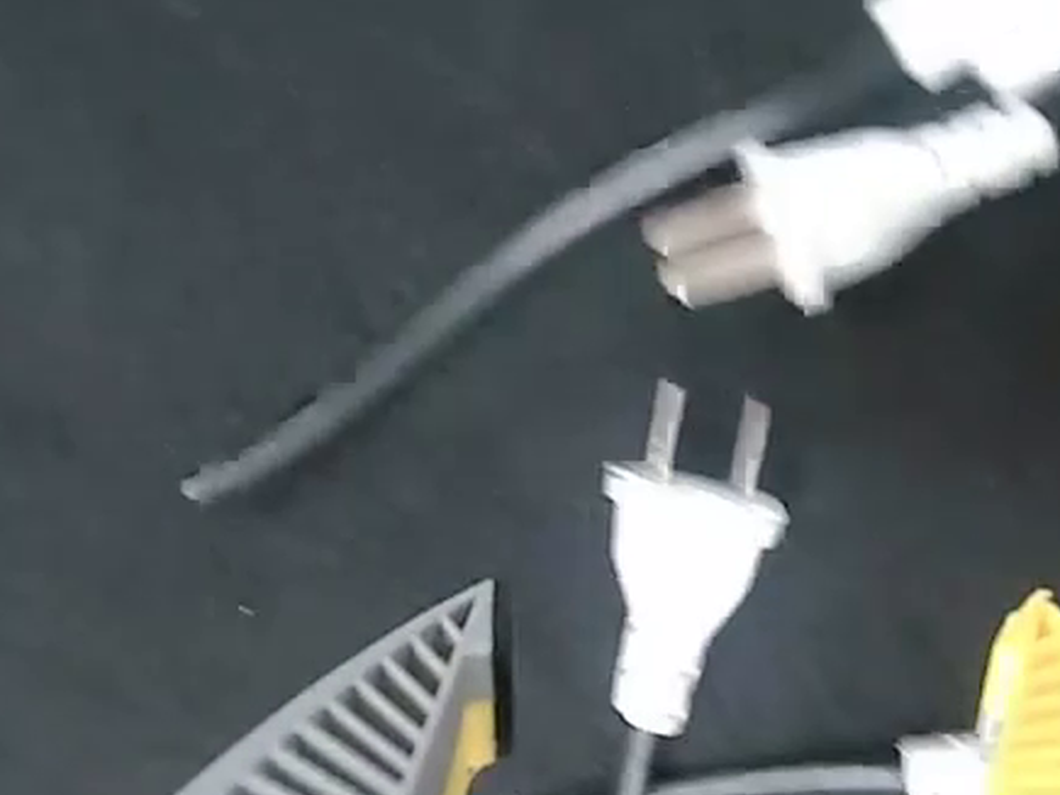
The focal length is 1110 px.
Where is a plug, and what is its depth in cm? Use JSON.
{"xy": [690, 535], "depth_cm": 15.7}
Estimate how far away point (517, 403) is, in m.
0.17
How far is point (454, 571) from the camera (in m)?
0.18
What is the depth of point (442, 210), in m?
0.17
